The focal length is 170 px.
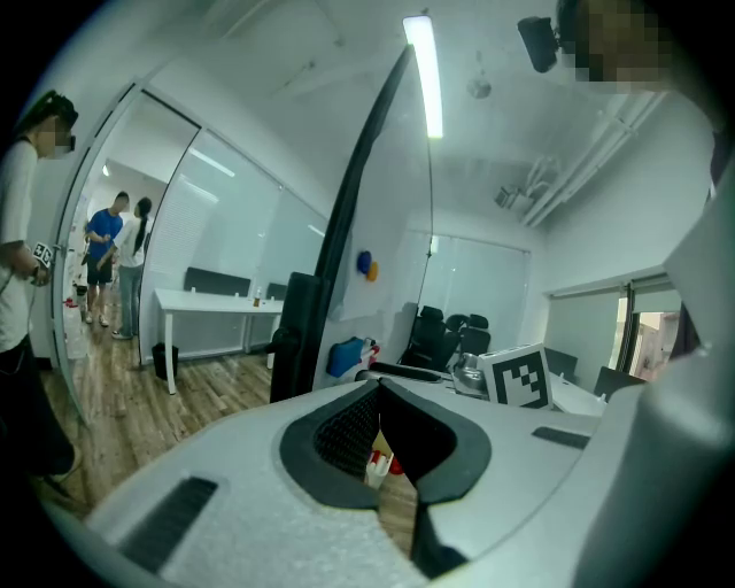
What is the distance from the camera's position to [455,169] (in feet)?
7.909

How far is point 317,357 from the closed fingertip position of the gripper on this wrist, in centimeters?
8.3

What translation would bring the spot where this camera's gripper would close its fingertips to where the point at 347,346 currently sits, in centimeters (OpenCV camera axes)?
(-3.9, 1.2, 10.2)

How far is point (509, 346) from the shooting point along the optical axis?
6.983ft

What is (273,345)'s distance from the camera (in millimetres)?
122

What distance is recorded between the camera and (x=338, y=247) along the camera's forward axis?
0.520 ft

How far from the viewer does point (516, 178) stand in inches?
79.28

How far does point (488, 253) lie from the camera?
7.682 ft

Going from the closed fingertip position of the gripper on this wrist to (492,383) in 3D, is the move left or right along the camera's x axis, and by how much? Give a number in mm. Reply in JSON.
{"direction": "right", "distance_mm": 93}

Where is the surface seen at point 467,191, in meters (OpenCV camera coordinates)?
(1.625, -1.758, 2.483)

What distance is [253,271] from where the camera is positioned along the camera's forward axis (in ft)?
6.719

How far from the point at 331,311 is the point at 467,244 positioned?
2868 millimetres

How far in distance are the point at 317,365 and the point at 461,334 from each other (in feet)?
4.981

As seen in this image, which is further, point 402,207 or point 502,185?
point 502,185

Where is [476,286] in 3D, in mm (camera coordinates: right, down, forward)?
(1543, -115, 2364)

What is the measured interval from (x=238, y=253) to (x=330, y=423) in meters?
2.457

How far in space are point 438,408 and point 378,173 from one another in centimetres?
23.9

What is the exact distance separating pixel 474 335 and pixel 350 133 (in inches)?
144.41

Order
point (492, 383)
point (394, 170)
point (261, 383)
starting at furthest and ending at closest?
1. point (261, 383)
2. point (394, 170)
3. point (492, 383)

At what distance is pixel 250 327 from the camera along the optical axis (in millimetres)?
2282

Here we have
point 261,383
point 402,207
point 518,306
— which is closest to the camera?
point 402,207

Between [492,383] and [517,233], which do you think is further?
[517,233]

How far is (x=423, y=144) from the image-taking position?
0.413 m

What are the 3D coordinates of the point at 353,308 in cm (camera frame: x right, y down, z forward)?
(-2.4, 1.8, 21.8)

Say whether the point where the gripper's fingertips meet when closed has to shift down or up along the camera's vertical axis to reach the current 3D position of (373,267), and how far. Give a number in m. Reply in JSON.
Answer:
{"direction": "up", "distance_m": 0.092}

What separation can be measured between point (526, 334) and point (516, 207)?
2.031m

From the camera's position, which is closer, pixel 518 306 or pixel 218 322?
pixel 218 322
